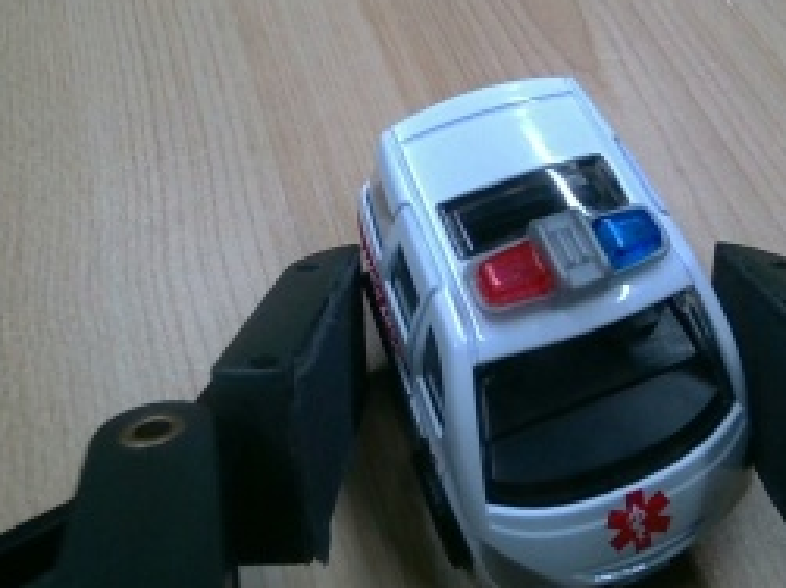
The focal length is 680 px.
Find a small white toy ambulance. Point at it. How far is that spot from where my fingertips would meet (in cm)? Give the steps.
Where the fingertips would meet: at (534, 286), depth ~ 11.2 cm
Small white toy ambulance: at (549, 314), depth ~ 8.2 cm
Forward = object depth - fingertip depth = 8.2 - 11.2 = -3.0 cm
Right of the fingertips ~ -0.1 cm
Down from the fingertips ~ 0.2 cm
Straight-line distance = sqrt(forward**2 + right**2 + down**2) = sqrt((-3.0)**2 + (-0.1)**2 + 0.2**2) = 3.0 cm
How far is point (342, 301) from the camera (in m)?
0.081
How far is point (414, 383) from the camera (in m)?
0.081
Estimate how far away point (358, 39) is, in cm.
14.9
